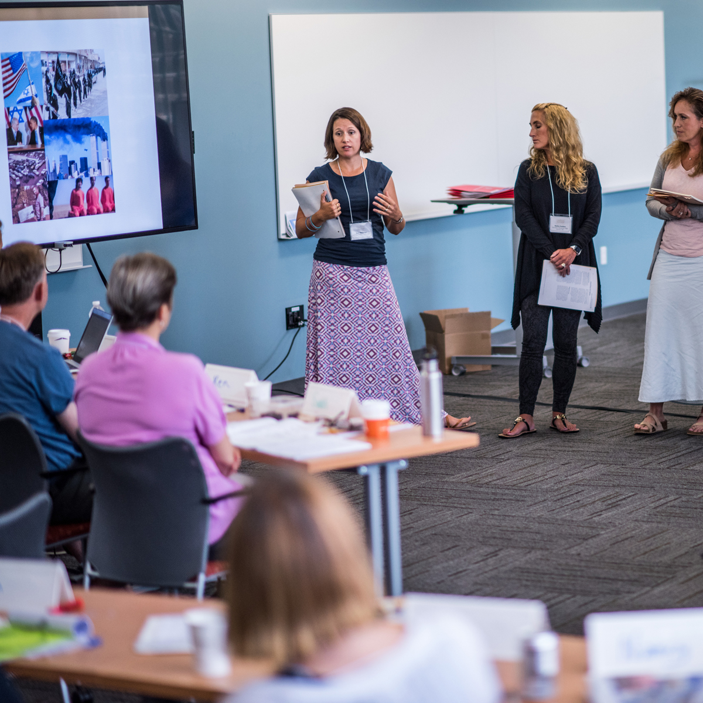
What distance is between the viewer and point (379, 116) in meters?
13.5

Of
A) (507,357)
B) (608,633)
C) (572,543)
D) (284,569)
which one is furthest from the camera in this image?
(507,357)

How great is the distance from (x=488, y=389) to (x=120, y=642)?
9.64 meters

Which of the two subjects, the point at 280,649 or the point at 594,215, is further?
the point at 594,215

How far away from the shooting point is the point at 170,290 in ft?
16.6

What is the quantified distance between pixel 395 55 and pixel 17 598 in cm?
1047

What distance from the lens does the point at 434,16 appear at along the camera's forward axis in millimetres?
14078

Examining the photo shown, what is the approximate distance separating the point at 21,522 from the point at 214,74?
823 cm

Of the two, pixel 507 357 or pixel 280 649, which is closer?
pixel 280 649

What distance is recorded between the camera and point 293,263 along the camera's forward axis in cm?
1294

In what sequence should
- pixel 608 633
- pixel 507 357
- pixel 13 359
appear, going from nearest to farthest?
pixel 608 633 < pixel 13 359 < pixel 507 357

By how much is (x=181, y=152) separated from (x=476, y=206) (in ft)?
16.8

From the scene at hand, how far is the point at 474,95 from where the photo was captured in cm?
1465

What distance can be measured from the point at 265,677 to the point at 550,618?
398 cm

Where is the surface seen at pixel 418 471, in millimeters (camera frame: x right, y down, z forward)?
(321, 576, 9602)

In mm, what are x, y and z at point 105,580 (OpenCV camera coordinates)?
(-639, 594, 5207)

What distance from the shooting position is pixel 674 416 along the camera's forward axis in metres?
11.2

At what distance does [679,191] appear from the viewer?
9773 mm

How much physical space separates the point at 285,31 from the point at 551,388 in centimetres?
280

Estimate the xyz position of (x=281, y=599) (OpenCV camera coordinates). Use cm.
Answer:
(-8, 28, 223)

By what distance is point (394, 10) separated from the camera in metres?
13.7

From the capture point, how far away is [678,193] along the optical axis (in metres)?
9.70

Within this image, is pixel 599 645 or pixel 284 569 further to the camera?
pixel 599 645
